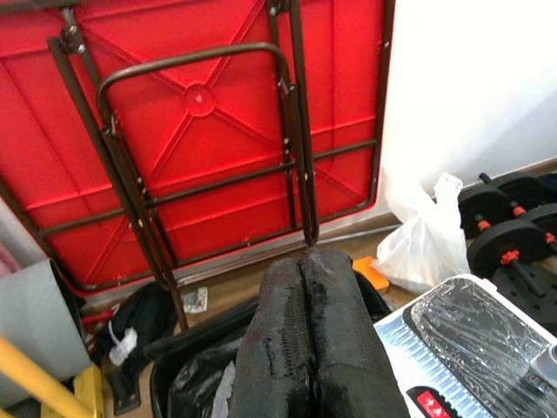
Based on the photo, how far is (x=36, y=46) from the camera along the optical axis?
0.587 meters

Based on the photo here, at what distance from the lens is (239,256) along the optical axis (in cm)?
100.3

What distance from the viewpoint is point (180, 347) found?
0.675m

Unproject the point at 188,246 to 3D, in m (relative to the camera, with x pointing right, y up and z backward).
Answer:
(-0.243, -0.108, -0.929)

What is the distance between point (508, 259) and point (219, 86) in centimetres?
89.9

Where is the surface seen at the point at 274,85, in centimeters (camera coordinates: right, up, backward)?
(-1.4, 25.6, -75.6)

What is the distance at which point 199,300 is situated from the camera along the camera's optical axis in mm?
1098

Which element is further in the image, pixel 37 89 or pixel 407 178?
pixel 407 178

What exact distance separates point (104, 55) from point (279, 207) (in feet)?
1.731

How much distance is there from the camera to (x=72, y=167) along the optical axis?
2.367 feet

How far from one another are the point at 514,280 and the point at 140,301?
41.27 inches

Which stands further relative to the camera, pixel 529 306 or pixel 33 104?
pixel 529 306

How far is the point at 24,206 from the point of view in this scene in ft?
2.422

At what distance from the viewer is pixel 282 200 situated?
0.943 m

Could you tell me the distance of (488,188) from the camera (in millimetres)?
1077

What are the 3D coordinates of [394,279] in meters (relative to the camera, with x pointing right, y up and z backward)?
(0.331, -0.214, -1.028)

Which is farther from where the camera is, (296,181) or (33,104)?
(296,181)

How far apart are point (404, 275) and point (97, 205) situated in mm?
822

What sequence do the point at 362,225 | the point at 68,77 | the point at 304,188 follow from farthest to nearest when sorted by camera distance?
the point at 362,225
the point at 304,188
the point at 68,77

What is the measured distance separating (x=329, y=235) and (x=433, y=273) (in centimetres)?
34.3

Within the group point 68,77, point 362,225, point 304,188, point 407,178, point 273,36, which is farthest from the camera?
point 362,225

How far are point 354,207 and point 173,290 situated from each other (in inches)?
21.83

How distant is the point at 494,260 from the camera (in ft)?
3.264
